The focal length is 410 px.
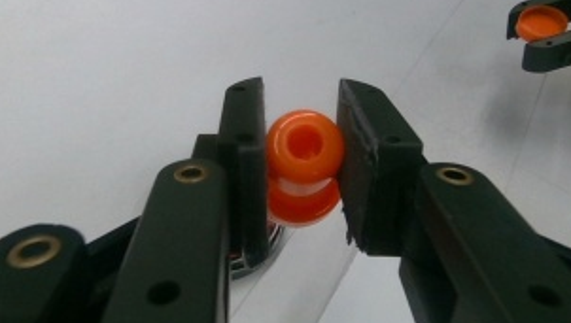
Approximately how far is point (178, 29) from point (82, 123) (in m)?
0.11

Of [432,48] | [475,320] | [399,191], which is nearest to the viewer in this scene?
[475,320]

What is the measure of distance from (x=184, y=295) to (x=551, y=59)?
27.0 cm

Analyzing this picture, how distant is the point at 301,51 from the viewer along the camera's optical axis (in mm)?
313

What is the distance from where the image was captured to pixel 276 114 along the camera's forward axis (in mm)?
269

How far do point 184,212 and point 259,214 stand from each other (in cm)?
2.1

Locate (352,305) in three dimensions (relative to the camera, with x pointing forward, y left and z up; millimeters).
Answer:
(198, -32, -68)

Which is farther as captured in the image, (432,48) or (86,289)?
(432,48)

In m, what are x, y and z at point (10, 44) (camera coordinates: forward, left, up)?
(0.269, 0.187, 0.080)

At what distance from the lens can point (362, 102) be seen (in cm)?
9.6

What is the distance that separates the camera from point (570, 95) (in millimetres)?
332

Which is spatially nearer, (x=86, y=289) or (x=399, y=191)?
(x=86, y=289)

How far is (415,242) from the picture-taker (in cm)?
8.0

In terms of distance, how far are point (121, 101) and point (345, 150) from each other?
0.20 m

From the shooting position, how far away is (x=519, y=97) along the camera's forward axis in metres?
0.32

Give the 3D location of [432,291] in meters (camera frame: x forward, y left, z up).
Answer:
(0.074, -0.026, -0.023)

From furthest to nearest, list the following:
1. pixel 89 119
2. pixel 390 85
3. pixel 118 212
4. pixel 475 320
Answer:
pixel 390 85
pixel 89 119
pixel 118 212
pixel 475 320

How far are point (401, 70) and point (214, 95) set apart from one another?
0.15 metres

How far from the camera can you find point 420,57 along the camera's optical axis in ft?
1.09

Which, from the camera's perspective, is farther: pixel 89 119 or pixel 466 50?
pixel 466 50

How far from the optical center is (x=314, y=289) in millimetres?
200

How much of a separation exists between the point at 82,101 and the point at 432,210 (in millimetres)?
238

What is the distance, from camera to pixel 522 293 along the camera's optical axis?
52 mm
